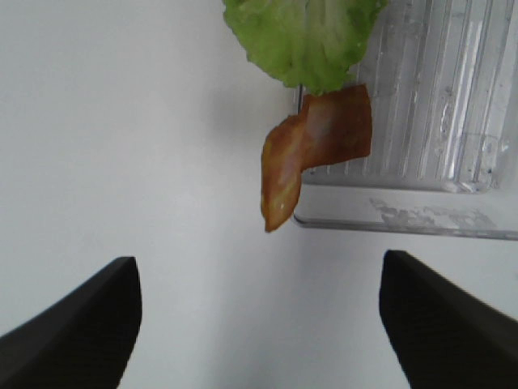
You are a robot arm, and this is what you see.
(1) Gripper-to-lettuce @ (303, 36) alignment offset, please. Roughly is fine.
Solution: Right 2 cm; up 7 cm
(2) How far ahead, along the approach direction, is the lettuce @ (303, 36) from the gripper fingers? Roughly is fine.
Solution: Around 9 cm
